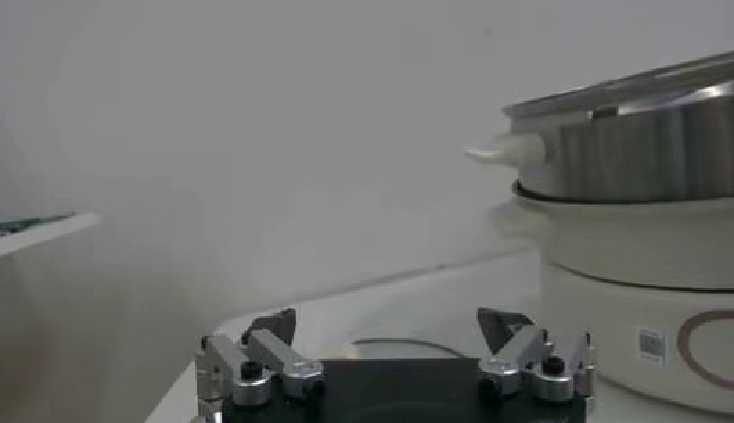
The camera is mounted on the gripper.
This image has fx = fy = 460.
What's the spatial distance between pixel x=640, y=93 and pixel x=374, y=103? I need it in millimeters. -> roughly 436 mm
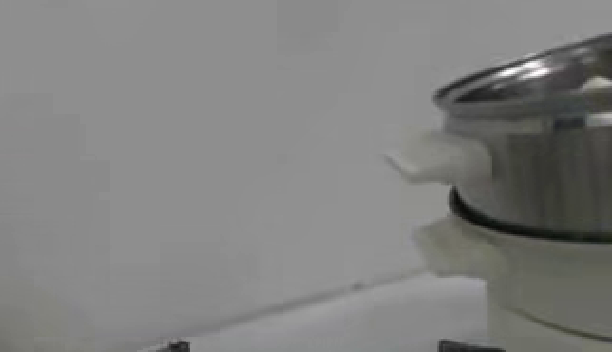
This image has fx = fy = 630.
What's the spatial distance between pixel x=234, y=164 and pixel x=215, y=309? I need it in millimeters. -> roughly 170 mm
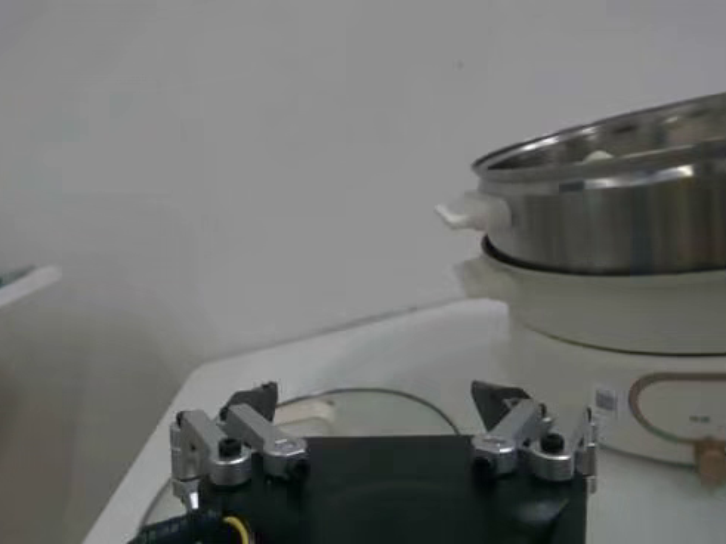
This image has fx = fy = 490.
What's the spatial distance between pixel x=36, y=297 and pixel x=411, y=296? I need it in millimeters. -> roughly 571 mm
